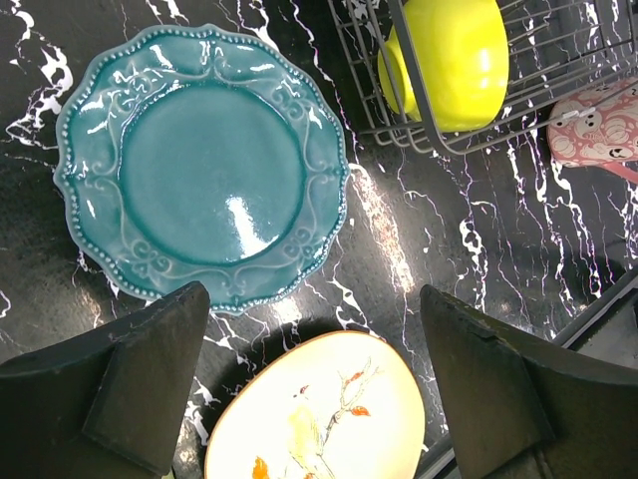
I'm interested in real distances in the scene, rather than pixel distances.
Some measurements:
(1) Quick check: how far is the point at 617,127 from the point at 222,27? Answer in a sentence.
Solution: It's about 39.4 cm.
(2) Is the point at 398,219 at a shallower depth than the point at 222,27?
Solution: No
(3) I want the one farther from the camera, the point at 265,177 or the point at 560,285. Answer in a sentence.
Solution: The point at 560,285 lies farther out.
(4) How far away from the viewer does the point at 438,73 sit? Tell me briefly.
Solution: About 25.8 cm from the camera.
